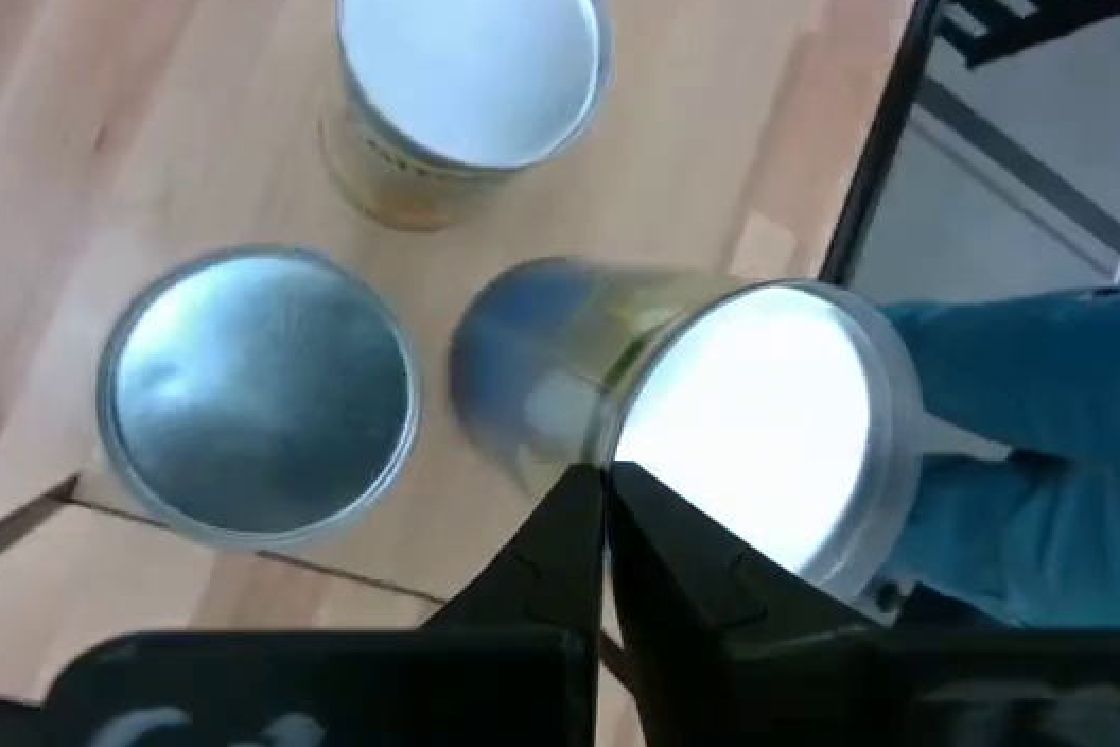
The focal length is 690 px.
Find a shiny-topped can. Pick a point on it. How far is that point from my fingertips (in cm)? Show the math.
Where the fingertips would meet: pixel (603, 494), depth ≈ 11.0 cm
Shiny-topped can: pixel (257, 368), depth ≈ 14.7 cm
Forward = object depth - fingertip depth = 14.7 - 11.0 = 3.7 cm
Right of the fingertips ≈ -7.1 cm
Down from the fingertips ≈ -2.0 cm
Total distance = sqrt(forward^2 + right^2 + down^2) = sqrt(3.7^2 + (-7.1)^2 + (-2.0)^2) = 8.3 cm
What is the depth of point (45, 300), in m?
0.26
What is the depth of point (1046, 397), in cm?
71.2
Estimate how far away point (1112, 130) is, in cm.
173.2
